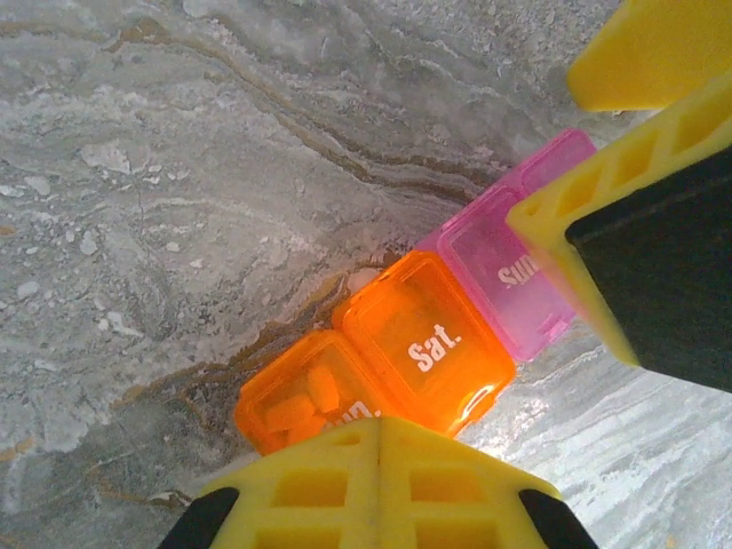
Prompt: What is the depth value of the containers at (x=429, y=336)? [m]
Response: 0.102 m or so.

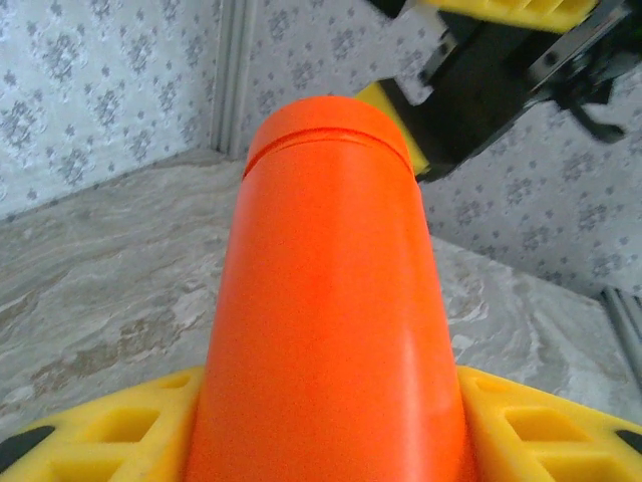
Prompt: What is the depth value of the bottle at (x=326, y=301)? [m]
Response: 0.066 m or so.

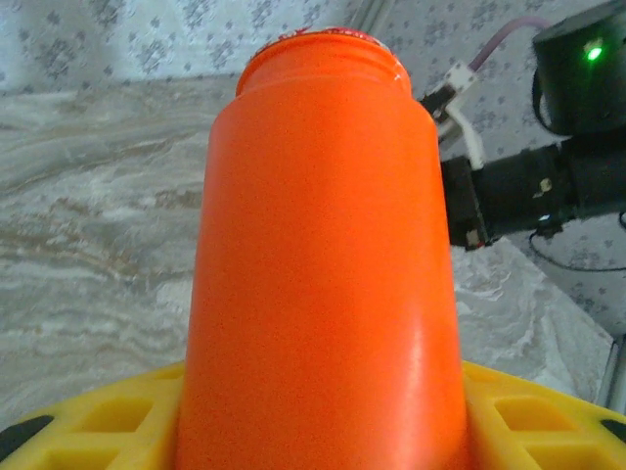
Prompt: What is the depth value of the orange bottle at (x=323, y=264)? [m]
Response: 0.059 m or so.

